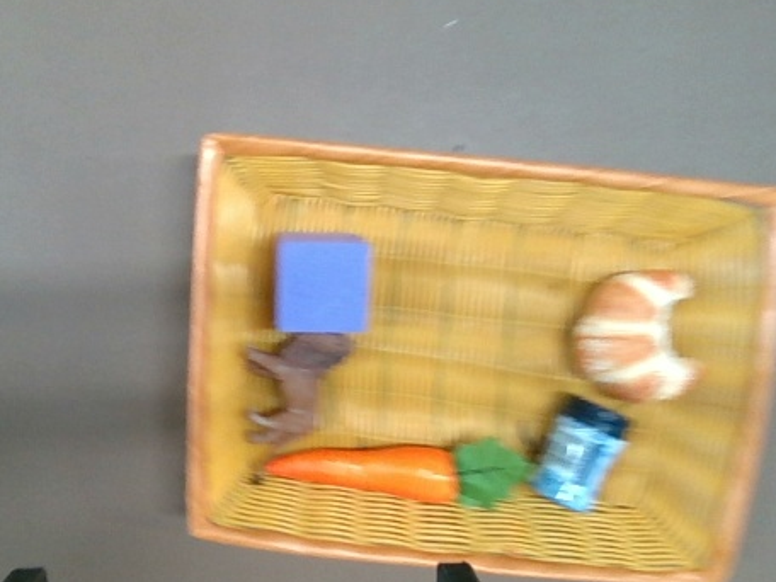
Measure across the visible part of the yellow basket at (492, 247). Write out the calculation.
True span: about 40.0 cm
Opposite edges: (190, 337), (772, 391)
Span in the image = sqrt((772 - 190)^2 + (391 - 337)^2) = 584 px
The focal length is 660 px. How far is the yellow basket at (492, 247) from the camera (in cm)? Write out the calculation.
Depth = focal length * true span / span in the image = 660 * 40.0 / 584 = 45.2 cm
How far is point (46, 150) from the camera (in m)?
0.497
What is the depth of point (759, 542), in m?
0.527
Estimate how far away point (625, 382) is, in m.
0.464
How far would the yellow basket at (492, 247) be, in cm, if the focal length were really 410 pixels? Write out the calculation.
Depth = focal length * true span / span in the image = 410 * 40.0 / 584 = 28.1 cm
